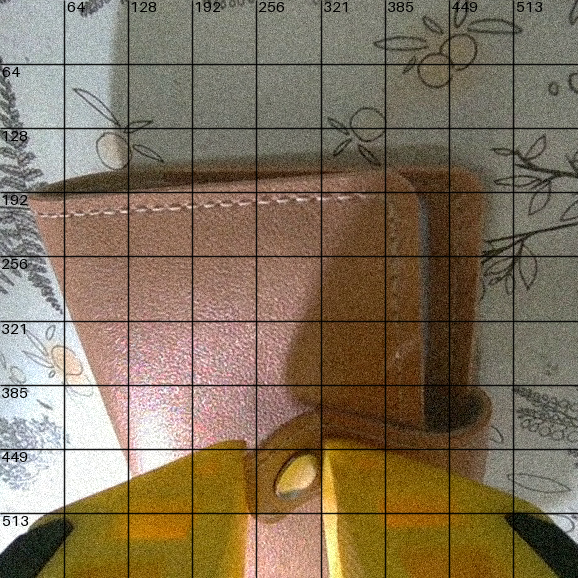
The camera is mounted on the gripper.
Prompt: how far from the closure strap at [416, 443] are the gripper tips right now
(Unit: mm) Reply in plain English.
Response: I'd put it at 25 mm.

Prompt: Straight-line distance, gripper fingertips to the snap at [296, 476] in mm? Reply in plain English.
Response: 6 mm.

